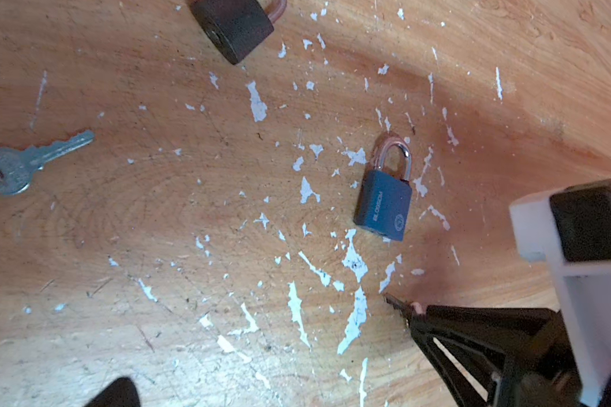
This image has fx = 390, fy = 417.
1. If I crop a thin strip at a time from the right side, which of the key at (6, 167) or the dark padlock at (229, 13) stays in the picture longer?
the key
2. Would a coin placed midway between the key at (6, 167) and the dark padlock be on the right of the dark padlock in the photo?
no
